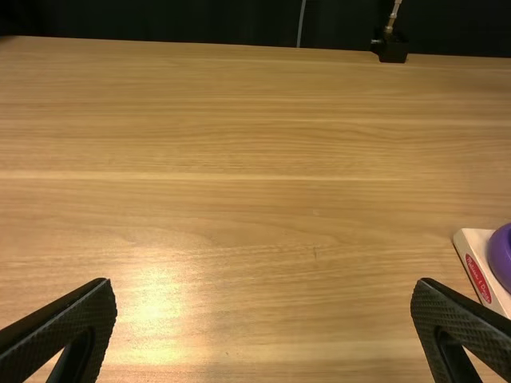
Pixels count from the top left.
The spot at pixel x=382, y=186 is 0.0 centimeters above the work surface.
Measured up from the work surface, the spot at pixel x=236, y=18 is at 3.7 centimeters.
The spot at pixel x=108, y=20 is 2.2 centimeters above the work surface.
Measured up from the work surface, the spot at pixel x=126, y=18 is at 2.7 centimeters.
